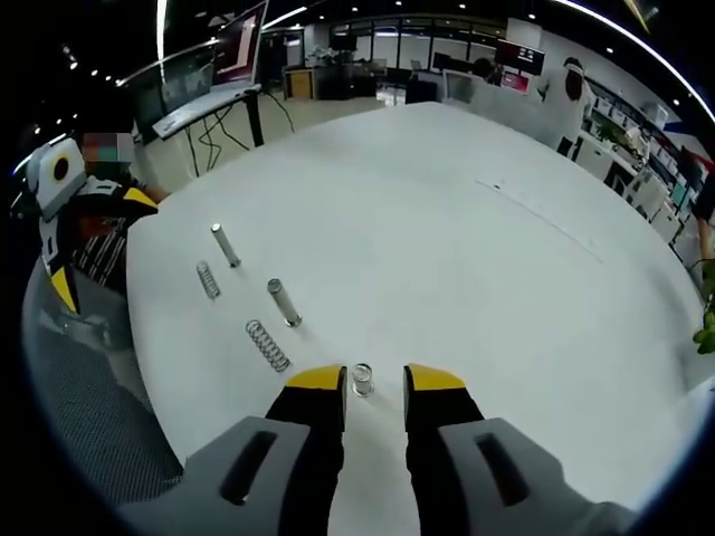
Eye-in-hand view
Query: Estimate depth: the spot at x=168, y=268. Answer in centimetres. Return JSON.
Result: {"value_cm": 25.1}
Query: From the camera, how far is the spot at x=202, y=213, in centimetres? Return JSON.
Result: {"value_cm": 32.6}
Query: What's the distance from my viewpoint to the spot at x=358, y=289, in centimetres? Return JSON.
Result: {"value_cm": 23.4}
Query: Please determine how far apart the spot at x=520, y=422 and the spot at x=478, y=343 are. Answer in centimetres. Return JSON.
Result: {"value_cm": 9.0}
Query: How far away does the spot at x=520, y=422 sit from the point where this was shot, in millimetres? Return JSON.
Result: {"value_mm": 139}
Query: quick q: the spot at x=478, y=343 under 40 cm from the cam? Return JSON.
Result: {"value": true}
